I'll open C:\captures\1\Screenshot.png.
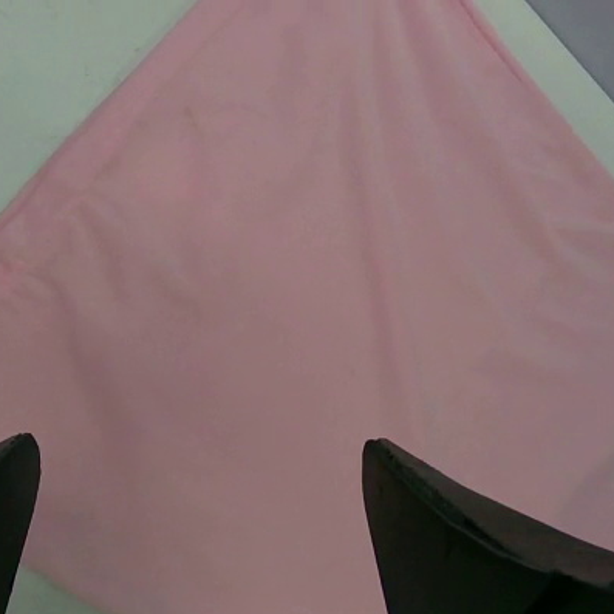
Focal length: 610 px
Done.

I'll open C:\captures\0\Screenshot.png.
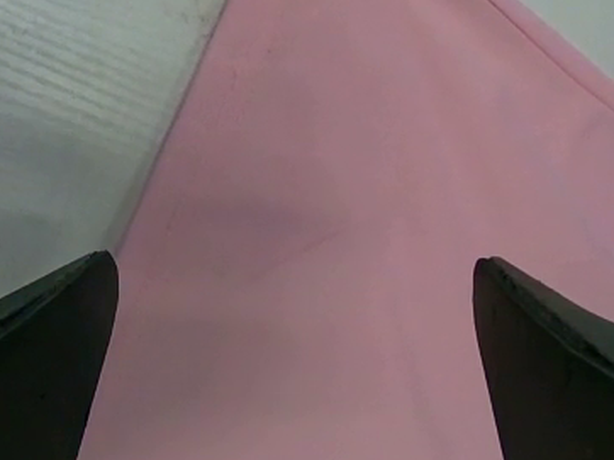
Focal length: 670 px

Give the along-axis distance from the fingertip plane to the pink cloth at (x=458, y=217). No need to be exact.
About 77 millimeters.
